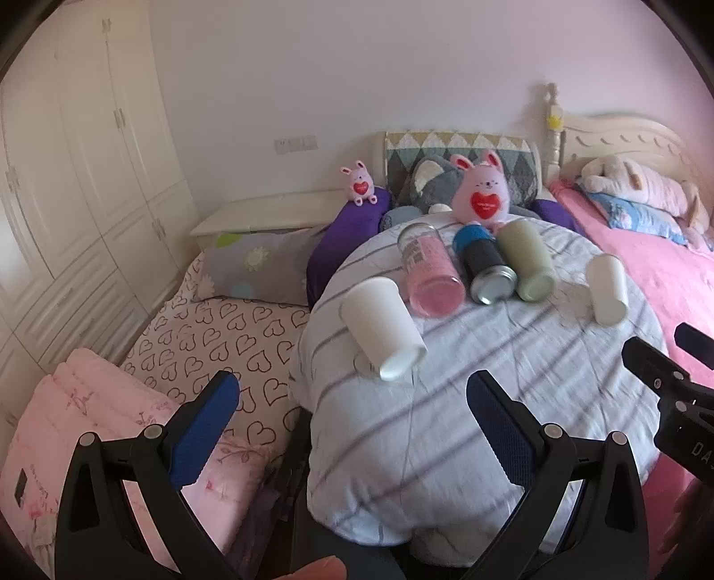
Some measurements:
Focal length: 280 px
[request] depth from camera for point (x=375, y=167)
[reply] approximately 1099mm
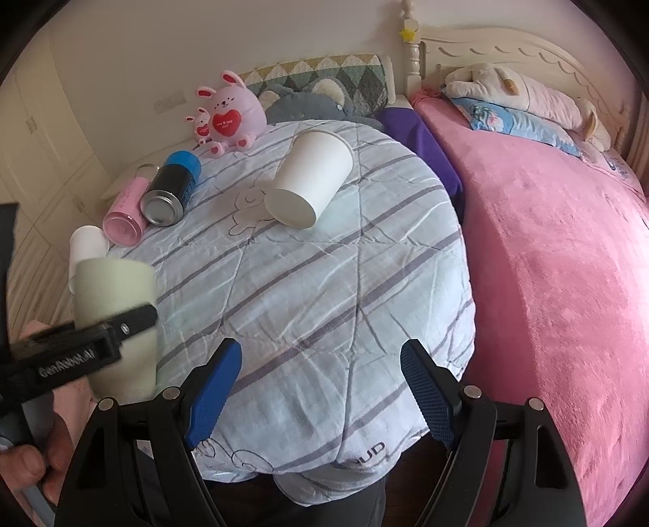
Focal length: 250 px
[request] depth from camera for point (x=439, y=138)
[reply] approximately 637mm
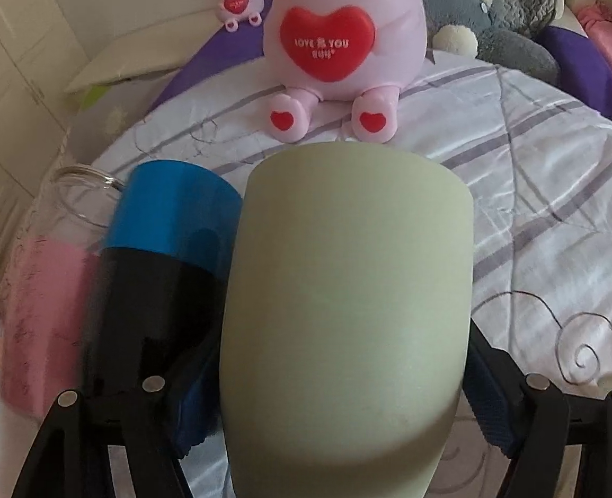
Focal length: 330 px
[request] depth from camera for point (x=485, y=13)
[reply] approximately 474mm
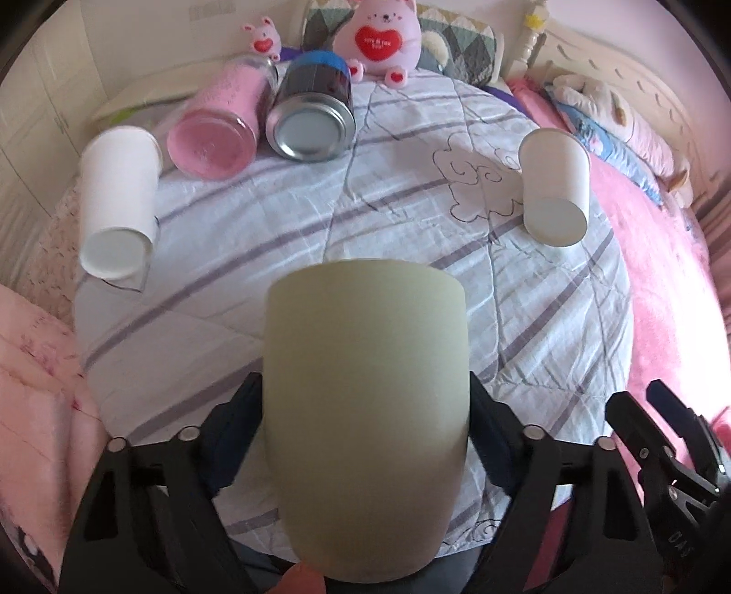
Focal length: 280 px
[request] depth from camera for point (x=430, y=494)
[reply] approximately 70mm
